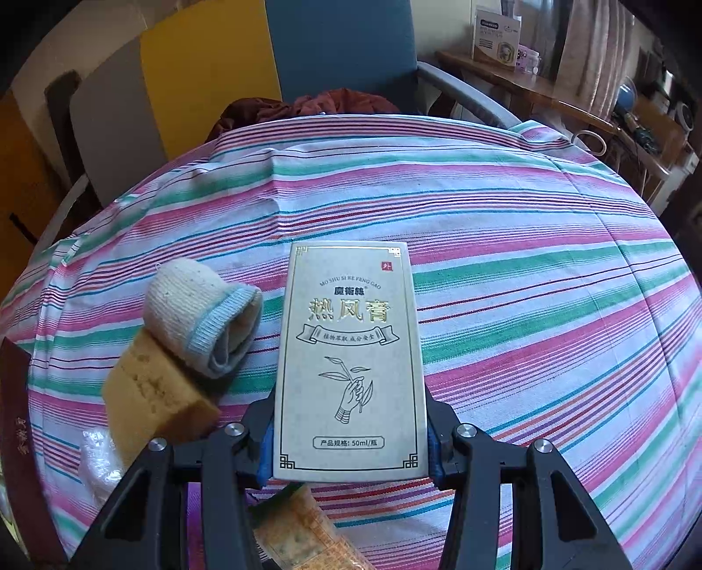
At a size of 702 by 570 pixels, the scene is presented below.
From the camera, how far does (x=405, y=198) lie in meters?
0.203

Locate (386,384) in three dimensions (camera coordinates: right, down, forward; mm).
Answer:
(13, 27, 90)

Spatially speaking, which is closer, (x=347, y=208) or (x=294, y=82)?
(x=347, y=208)

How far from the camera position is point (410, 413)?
0.086 metres

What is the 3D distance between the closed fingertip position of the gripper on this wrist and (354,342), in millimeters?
41

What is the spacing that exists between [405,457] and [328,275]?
0.243 feet

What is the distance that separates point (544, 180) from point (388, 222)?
0.672 ft

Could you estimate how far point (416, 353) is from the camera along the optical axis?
0.096m

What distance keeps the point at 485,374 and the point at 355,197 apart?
0.160 metres

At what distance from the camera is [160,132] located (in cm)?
52.0

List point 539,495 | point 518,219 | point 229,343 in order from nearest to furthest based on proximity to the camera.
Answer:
point 539,495, point 229,343, point 518,219

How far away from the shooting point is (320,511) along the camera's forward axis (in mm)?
89

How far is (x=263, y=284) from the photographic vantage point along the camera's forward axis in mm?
171

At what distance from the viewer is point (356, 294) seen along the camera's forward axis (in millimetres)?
104

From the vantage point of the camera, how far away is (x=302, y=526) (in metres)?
0.082

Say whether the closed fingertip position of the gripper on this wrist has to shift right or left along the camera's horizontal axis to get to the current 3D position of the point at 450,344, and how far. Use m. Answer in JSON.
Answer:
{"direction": "right", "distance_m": 0.056}

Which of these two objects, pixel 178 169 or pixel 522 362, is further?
pixel 178 169

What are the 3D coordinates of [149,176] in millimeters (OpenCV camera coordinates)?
(-307, -199, 294)

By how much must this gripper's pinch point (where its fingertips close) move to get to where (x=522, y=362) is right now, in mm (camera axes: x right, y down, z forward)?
(102, -3, 5)

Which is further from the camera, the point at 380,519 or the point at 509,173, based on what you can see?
the point at 509,173

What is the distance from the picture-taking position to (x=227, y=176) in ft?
0.701

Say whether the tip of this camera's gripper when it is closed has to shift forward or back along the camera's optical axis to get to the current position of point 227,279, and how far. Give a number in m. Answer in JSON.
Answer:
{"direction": "forward", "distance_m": 0.046}

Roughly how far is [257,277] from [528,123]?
487 mm

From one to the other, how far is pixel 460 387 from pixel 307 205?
170mm

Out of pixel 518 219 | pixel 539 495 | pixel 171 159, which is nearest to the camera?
pixel 539 495

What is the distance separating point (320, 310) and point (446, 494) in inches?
4.36

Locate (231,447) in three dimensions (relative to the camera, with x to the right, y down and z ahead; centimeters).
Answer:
(-3.5, 4.2, 6.7)
